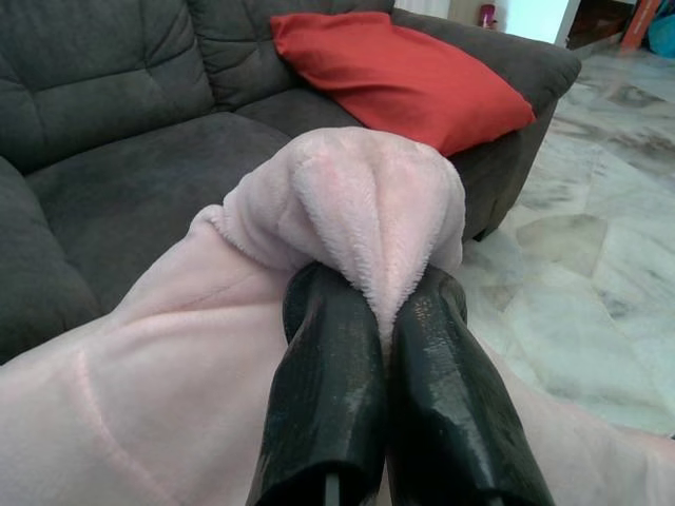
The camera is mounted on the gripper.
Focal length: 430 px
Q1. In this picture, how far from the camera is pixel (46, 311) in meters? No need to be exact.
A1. 0.45 m.

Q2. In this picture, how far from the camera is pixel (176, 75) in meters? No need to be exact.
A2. 0.94 m.

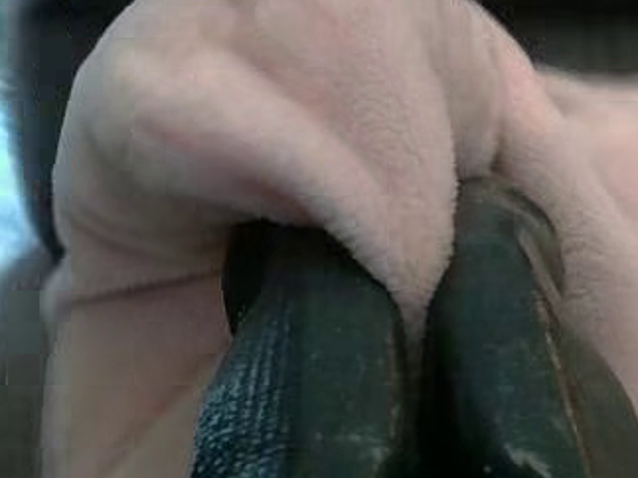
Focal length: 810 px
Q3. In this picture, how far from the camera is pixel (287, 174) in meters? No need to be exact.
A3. 0.07 m.

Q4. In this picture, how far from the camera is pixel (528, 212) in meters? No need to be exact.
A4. 0.08 m.

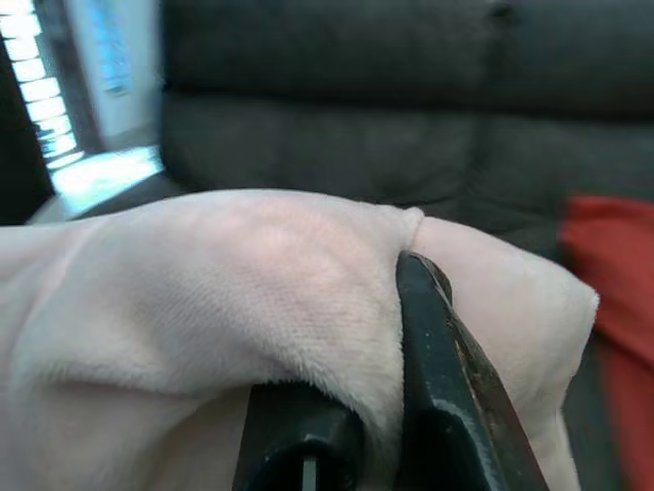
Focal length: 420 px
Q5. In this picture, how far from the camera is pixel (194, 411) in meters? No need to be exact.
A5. 0.07 m.

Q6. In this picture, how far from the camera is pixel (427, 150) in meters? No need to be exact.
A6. 0.81 m.

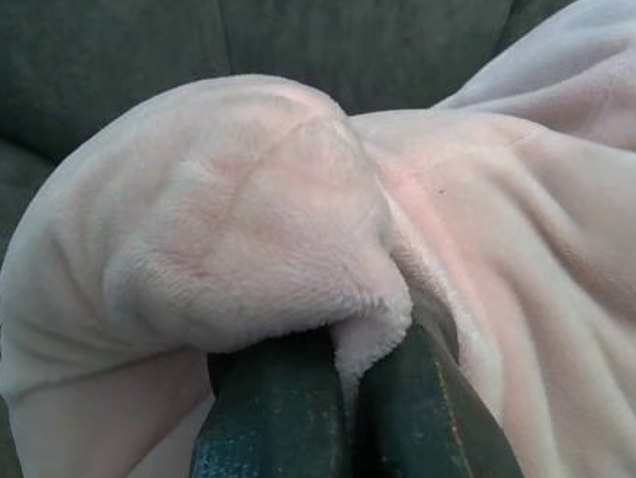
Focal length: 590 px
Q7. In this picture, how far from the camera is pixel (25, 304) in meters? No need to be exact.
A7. 0.10 m.

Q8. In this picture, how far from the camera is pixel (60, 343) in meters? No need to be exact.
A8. 0.11 m.

